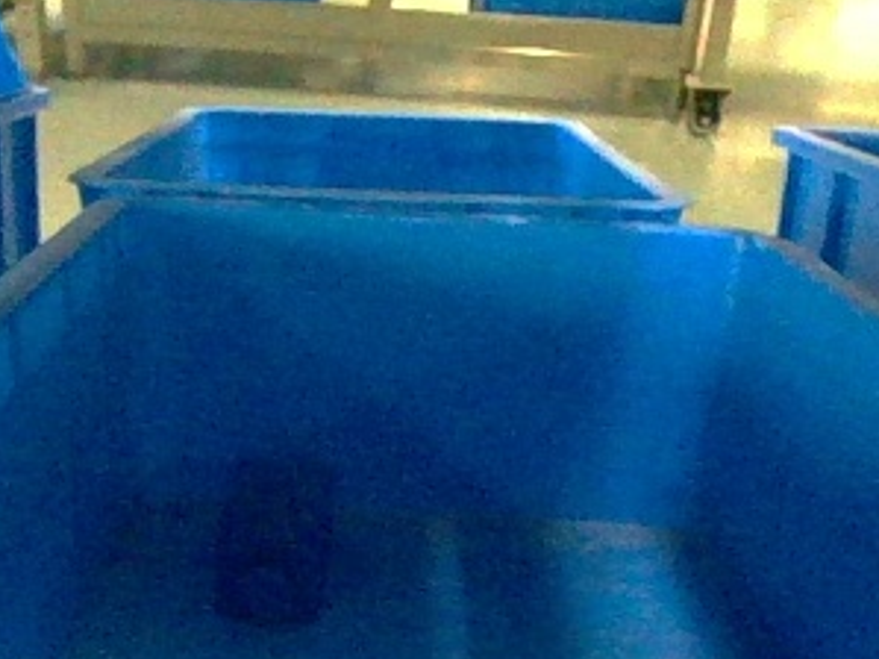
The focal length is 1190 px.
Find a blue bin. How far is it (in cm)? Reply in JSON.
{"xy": [515, 166], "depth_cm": 97.7}
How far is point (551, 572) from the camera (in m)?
0.57
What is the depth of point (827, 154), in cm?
86.6
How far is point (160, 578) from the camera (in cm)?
54.2
